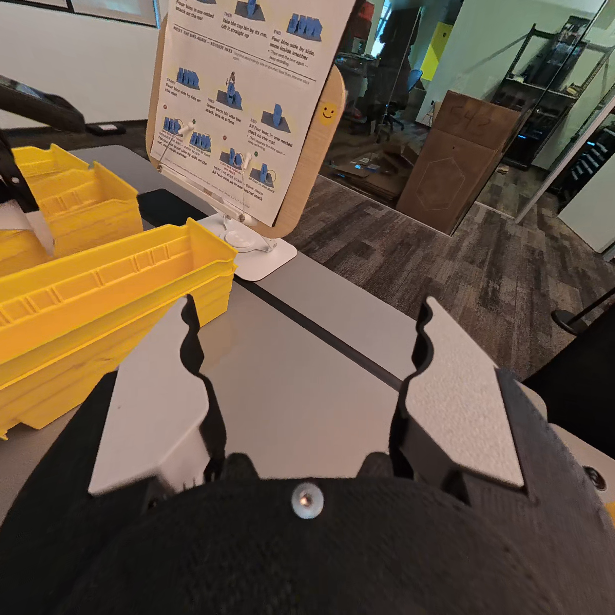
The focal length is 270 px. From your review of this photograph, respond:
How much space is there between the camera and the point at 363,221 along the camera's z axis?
7.862ft

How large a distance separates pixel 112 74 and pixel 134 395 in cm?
359.8

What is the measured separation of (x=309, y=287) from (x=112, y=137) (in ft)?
10.10

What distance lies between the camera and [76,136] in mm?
2394

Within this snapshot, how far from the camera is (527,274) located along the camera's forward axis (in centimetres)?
232.2

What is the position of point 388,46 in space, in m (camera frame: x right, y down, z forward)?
(1.003, -3.201, 3.375)

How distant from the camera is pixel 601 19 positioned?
147.13 inches

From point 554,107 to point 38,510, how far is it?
6704mm

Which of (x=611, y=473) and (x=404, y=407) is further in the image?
(x=611, y=473)

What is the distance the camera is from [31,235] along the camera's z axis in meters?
0.35

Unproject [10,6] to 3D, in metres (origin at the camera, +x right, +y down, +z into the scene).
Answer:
(-1.981, -2.010, 1.878)

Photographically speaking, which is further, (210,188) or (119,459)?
(210,188)

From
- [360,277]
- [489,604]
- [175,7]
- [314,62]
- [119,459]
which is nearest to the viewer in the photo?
[489,604]

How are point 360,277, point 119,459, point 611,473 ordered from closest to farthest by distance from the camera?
point 119,459 → point 611,473 → point 360,277

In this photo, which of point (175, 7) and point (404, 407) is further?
point (175, 7)

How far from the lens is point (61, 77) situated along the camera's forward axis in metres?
2.23

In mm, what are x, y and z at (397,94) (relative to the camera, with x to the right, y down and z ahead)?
(1440, -3399, 4378)

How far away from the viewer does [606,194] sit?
3.05 meters

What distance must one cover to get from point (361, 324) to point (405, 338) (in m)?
0.09

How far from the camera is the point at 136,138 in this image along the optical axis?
103.55 inches

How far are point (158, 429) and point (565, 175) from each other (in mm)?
6240

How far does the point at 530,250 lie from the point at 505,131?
127.7 centimetres

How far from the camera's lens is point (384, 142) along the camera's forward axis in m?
4.44
